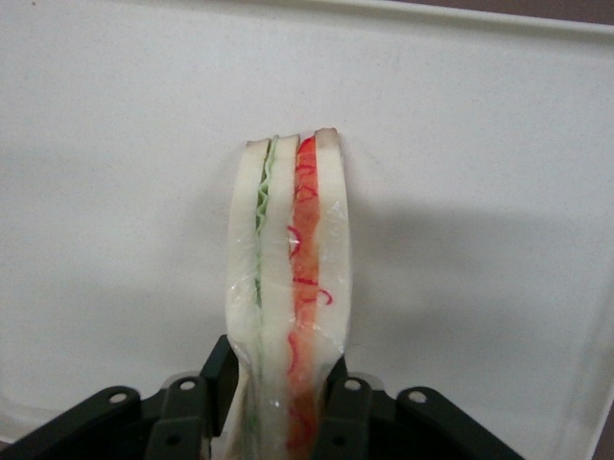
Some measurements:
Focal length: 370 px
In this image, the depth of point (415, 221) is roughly 196 mm.
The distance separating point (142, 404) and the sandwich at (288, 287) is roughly 58 mm.
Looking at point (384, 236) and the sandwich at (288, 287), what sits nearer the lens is the sandwich at (288, 287).
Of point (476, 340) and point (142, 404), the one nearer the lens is point (142, 404).
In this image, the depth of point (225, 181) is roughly 196 mm.
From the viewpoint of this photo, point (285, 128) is 188 mm away.
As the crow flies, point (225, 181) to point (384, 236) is 89 mm.
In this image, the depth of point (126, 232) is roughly 205 mm.
